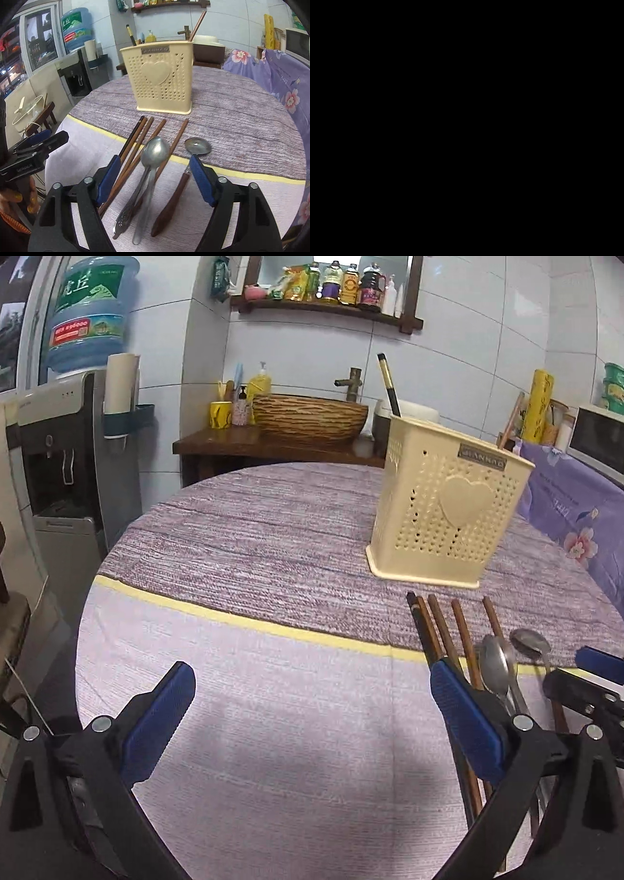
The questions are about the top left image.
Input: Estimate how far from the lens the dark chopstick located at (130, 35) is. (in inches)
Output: 8.8
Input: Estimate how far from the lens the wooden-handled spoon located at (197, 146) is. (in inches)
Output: 7.2
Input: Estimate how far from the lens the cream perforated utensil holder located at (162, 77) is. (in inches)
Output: 8.5
